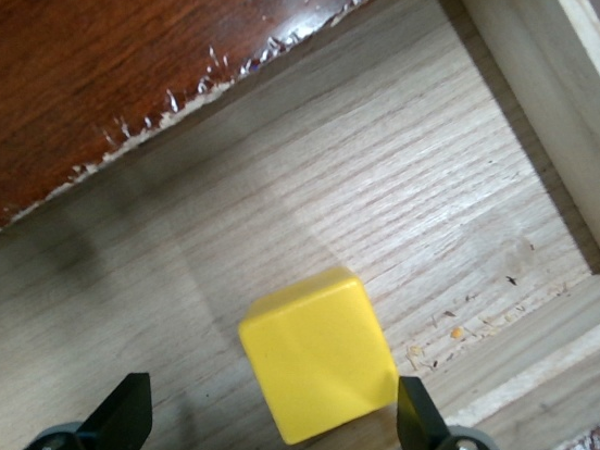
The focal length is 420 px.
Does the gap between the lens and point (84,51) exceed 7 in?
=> nope
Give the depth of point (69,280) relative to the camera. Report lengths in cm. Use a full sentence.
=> Point (69,280) has a depth from the camera of 20.0 cm.
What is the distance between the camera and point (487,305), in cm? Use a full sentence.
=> Measured from the camera, point (487,305) is 20.3 cm away.
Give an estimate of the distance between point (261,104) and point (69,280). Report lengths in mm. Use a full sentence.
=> From point (261,104) to point (69,280) it is 124 mm.
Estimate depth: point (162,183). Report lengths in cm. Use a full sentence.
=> In camera coordinates, point (162,183) has a depth of 20.0 cm.
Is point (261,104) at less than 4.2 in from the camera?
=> nope
